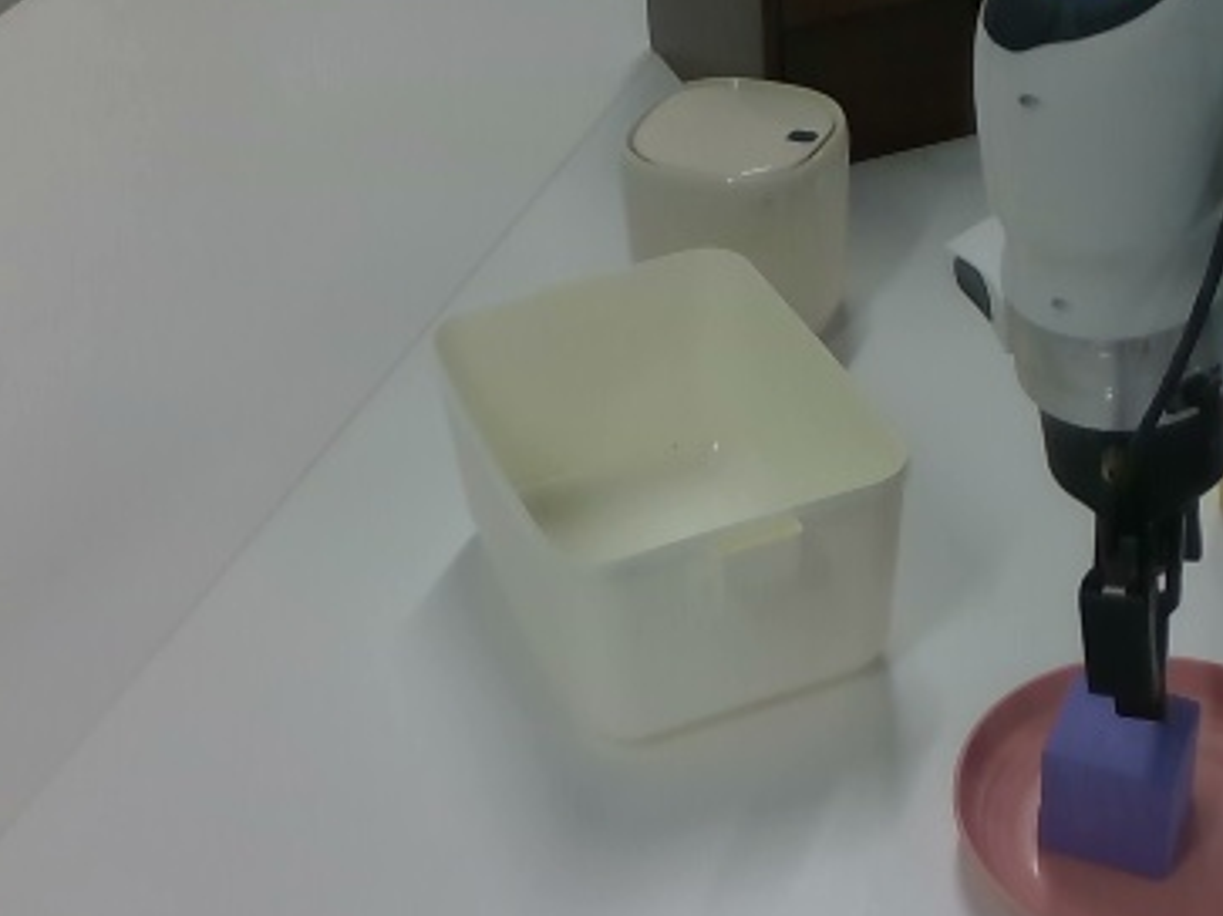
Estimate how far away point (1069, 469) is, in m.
0.800
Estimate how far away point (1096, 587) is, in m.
0.798
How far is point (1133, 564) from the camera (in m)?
0.807
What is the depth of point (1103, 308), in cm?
71.9
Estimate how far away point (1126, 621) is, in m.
0.797
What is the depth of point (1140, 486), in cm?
78.8
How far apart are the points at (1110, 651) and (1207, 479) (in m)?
0.078
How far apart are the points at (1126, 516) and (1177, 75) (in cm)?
20.5
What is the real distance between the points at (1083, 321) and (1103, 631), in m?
0.146
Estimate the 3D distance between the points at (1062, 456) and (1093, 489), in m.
0.018
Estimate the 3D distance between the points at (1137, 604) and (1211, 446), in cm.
6.7
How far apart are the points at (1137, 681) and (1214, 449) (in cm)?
9.9
